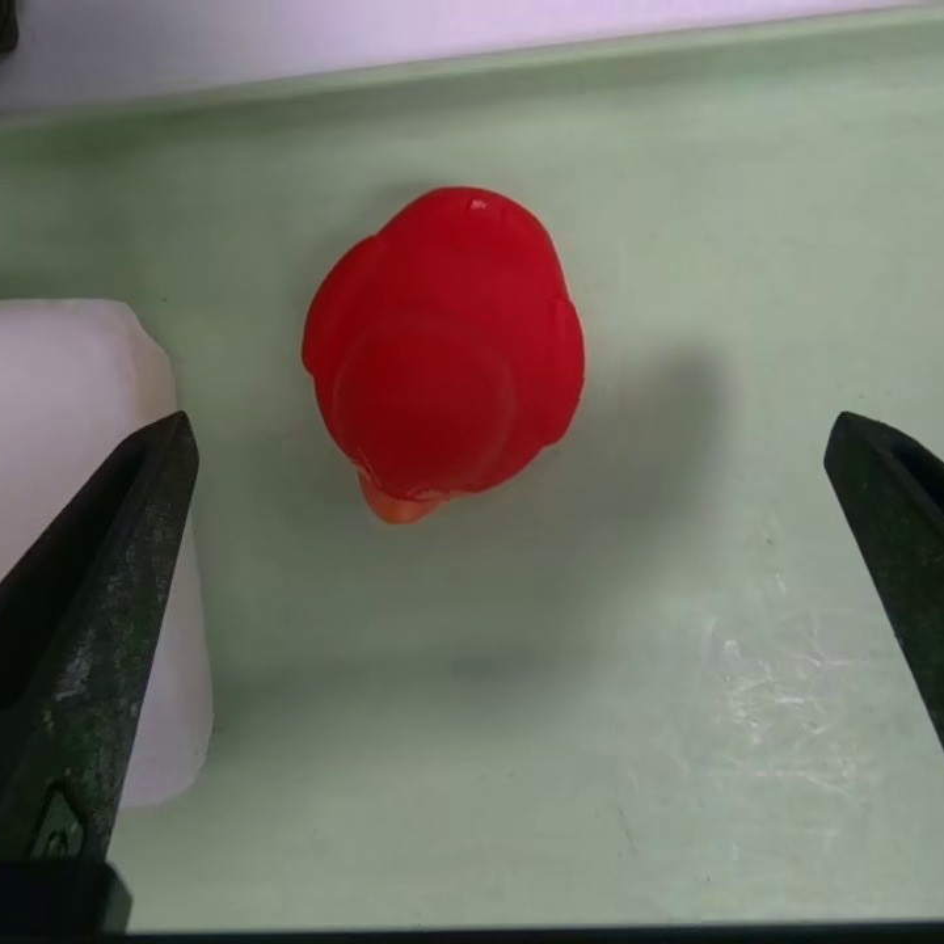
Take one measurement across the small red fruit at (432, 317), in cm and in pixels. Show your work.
True size ≈ 4.6 cm
Endpoints: (392, 219), (500, 484)
Size in pixels = √((500 − 392)² + (484 − 219)²) = 286 px
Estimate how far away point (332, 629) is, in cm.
16.3
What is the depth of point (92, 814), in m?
0.083
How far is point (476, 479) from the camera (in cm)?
12.8
